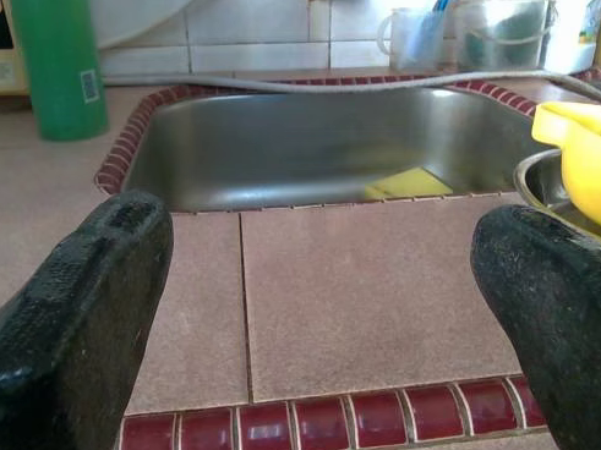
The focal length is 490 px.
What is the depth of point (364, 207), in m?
0.308
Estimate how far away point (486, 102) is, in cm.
58.8
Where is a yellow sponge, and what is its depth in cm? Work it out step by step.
Pixel: (415, 182)
Edge pixels: (369, 185), (440, 180)
Apparent size = √((440 − 369)² + (185 − 180)²) = 71 px
True size ≈ 9.2 cm
Distance = focal length × true size / apparent size = 490 × 9.2 / 71 = 63.5 cm
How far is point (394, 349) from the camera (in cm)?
19.9
